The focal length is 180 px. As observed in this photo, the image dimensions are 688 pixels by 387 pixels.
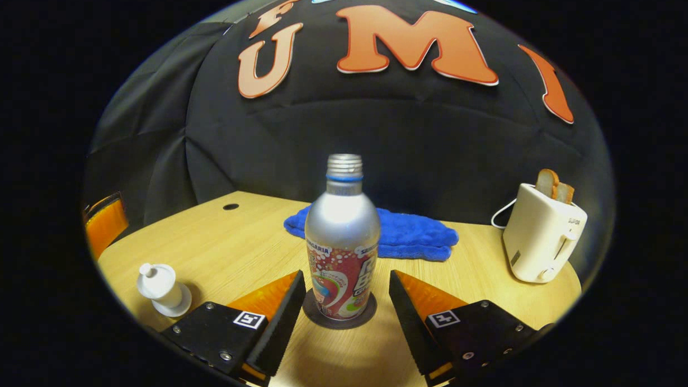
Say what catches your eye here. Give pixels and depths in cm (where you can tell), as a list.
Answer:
- white teacup (161, 289)
- silver water bottle (341, 238)
- blue towel (402, 230)
- dark round coaster (339, 321): 15.5 cm
- wooden table (231, 244)
- white toaster (541, 232)

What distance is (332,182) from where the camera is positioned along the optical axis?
0.379 ft

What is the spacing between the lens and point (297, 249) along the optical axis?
0.310 m

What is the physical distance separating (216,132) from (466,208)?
2.537 feet

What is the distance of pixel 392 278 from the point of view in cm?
13.3

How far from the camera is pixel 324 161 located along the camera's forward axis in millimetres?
455

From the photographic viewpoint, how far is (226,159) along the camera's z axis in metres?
0.504

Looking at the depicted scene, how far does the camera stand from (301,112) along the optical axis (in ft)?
1.339

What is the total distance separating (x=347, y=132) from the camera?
0.400 meters

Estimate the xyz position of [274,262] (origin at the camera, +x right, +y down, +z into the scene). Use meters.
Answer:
(-0.117, 0.132, 0.270)

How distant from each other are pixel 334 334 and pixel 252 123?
1.833 feet

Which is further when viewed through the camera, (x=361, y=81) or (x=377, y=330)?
(x=361, y=81)

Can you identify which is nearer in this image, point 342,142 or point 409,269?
point 409,269

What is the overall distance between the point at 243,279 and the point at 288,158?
36.9 centimetres

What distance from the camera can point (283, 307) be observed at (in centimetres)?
8.2

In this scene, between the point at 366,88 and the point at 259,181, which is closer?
the point at 366,88

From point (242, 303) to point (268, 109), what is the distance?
1.628 ft

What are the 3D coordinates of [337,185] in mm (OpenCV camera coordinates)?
(-4, -5, 115)
